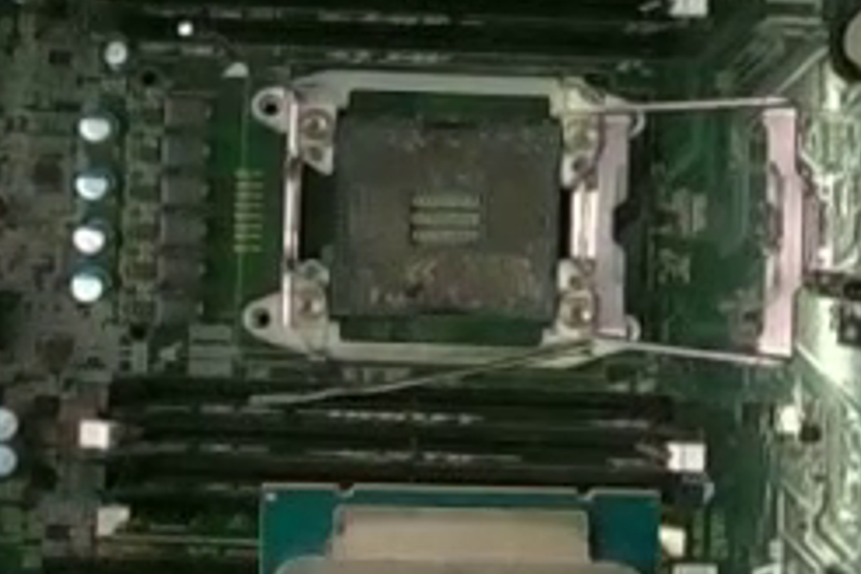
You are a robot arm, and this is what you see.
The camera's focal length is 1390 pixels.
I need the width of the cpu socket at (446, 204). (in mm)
About 86 millimeters

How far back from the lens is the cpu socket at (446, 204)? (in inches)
About 14.3 inches

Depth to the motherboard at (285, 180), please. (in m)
About 0.363 meters

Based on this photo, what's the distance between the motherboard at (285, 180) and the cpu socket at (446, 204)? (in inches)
About 1.7 inches

